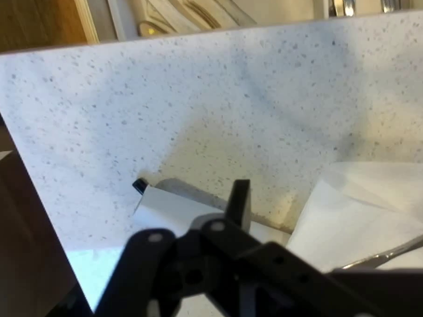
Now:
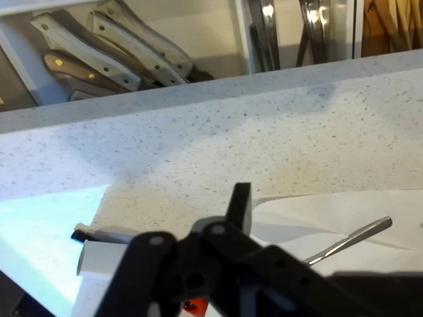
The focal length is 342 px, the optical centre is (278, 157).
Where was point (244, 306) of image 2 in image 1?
on the gripper
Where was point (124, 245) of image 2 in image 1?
[184, 199]
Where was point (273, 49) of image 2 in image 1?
hidden
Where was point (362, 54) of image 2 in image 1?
out of view
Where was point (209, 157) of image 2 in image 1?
[289, 96]
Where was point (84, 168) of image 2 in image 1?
[164, 95]
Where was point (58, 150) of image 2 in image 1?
[144, 70]
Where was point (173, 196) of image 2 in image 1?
[244, 144]
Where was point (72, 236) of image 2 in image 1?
[134, 184]
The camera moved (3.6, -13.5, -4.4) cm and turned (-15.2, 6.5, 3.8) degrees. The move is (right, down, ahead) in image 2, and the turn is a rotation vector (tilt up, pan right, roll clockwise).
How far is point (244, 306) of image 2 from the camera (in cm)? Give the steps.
In image 1: it moves with the camera, so can't triangulate
Depth by eye ≈ 9.8 cm
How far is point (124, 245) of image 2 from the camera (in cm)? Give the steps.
In image 1: (184, 199)
Lens distortion: small
Without the rotation = (184, 199) rotated by (15.2, -6.5, -3.8) degrees = (141, 115)
Disparity in y = 115 - 245 = -130 px
Pixels from centre = 115 - 157 = -42 px
Depth = (focal length × move down - pixels from centre × move ahead) / disparity = (342 × (-13.5) - (-42) × (-4.4)) / (-130) = (-4617 - 184.8) / (-130) = -4801.8 / (-130) = 36.9 cm
